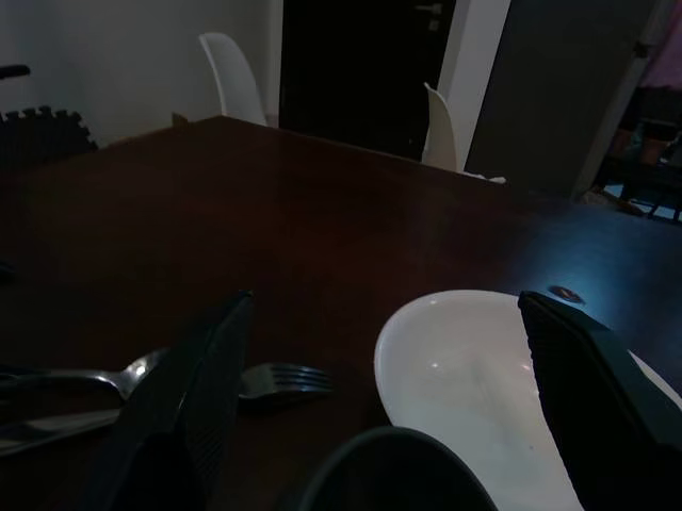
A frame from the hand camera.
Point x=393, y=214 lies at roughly 47.7 cm from the camera.
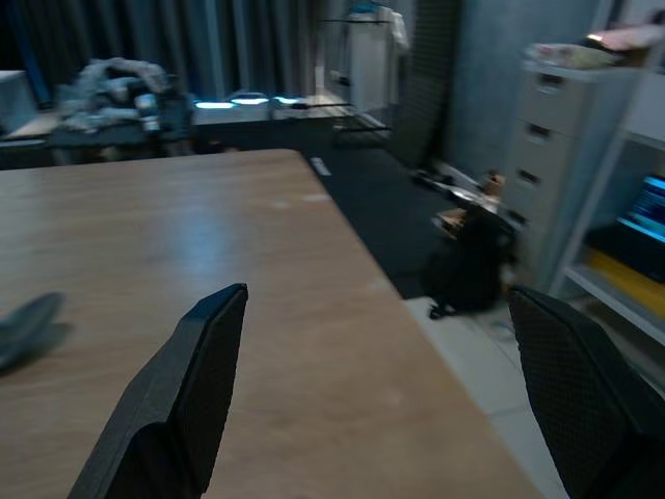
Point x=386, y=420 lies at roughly 22.4 cm from the camera.
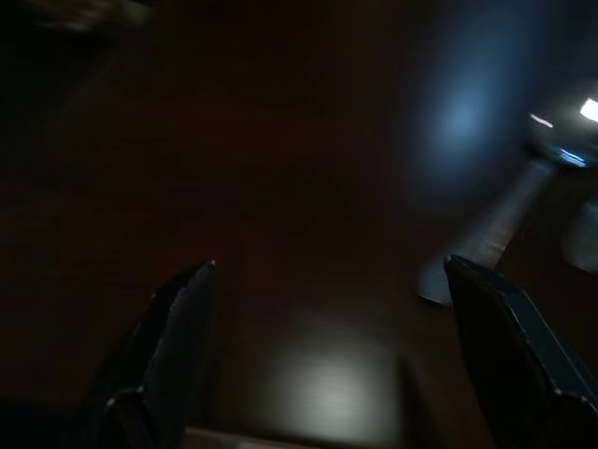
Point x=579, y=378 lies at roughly 6.5 cm from the camera.
